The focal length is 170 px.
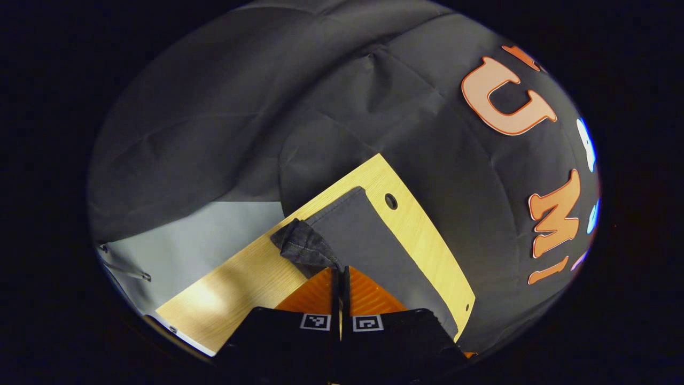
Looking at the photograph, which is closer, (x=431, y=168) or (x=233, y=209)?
(x=431, y=168)

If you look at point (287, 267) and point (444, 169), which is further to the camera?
point (444, 169)

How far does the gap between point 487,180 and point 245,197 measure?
124.3 centimetres

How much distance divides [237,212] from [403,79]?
117.3 centimetres

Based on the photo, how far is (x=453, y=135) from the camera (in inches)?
17.55

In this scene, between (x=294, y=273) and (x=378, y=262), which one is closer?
(x=294, y=273)

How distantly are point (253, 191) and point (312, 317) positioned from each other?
3.411 ft

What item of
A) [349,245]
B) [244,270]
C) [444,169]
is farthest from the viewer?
[444,169]

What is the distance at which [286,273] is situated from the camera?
249mm

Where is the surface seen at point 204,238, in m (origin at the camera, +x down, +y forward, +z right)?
(0.288, 0.756, -0.832)

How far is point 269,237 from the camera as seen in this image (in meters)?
0.265

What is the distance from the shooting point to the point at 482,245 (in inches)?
21.11

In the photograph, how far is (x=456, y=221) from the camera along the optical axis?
585 mm

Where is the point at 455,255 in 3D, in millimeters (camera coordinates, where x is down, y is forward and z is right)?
(336, 677, 575)

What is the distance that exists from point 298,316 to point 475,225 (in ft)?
2.401

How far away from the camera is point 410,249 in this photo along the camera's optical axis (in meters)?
0.488

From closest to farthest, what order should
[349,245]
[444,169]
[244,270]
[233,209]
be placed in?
[244,270], [349,245], [444,169], [233,209]

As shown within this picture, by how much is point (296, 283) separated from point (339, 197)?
0.231 m

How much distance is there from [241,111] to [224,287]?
496 mm

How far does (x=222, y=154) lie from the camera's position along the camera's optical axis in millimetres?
508

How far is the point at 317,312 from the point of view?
7.5 cm

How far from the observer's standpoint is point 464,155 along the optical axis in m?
0.451

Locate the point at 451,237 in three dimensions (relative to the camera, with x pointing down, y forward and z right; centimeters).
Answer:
(20.7, 63.9, 49.8)
